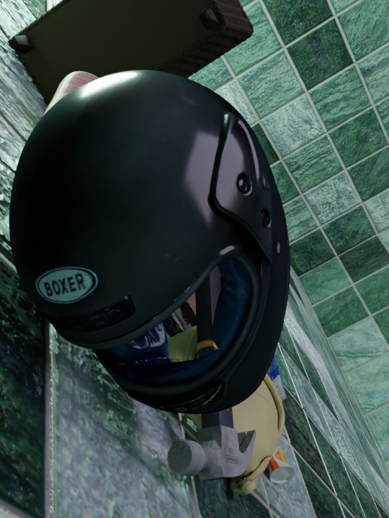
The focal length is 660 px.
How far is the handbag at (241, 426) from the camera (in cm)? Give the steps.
Edge pixels: (192, 327), (192, 476)
True span parallel to the image plane ≈ 19.3 cm
Span in pixels = 476 - 327 = 149 px
Depth = focal length × true span / span in pixels = 660 × 19.3 / 149 = 85.5 cm
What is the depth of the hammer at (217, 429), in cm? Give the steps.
Edge pixels: (226, 267), (225, 479)
True span parallel to the image plane ≈ 24.7 cm
Span in pixels = √((226 - 225)² + (479 - 267)²) = 212 px
Depth = focal length × true span / span in pixels = 660 × 24.7 / 212 = 76.9 cm
